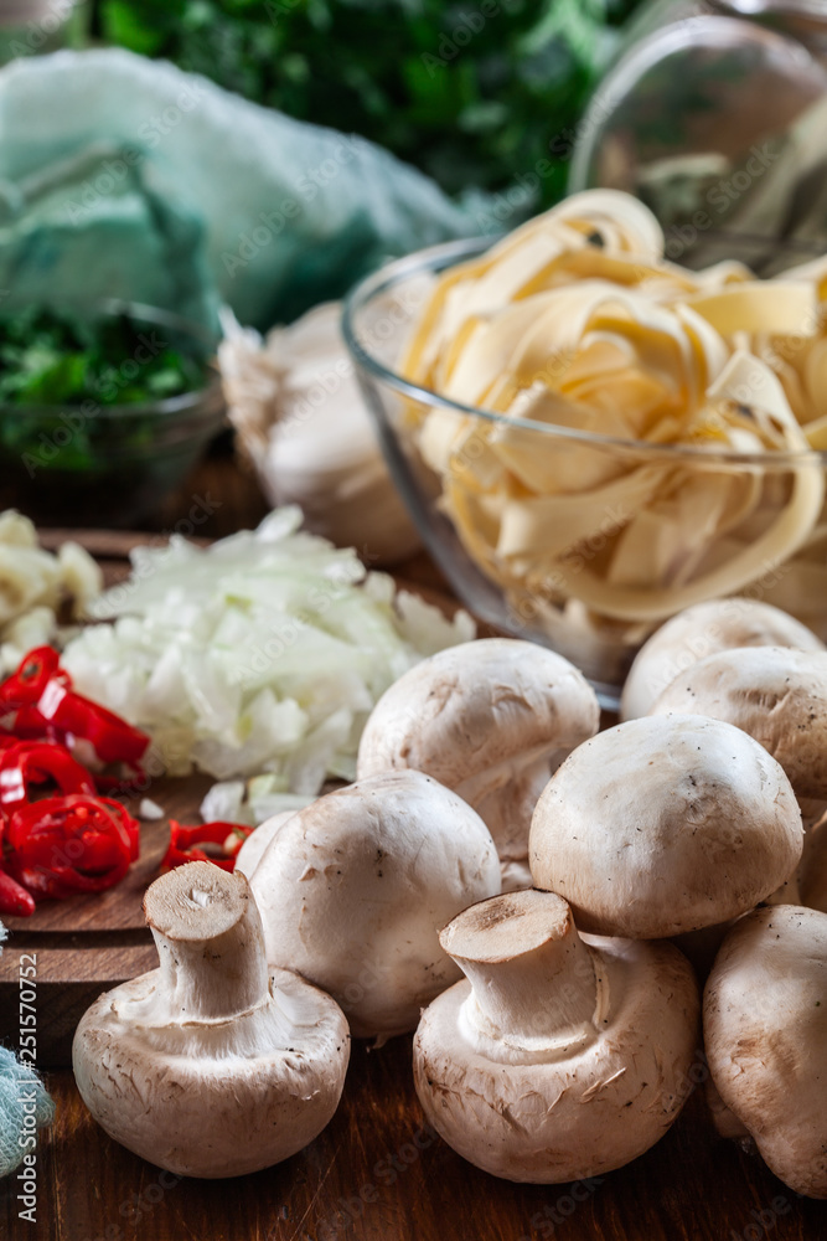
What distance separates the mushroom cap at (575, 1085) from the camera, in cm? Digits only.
26.8
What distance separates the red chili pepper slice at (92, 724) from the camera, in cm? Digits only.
36.4
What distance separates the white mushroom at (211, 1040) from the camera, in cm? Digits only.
27.4
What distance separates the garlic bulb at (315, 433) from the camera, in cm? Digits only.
47.0
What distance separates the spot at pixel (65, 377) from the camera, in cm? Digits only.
47.6
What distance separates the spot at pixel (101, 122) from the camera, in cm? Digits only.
52.0
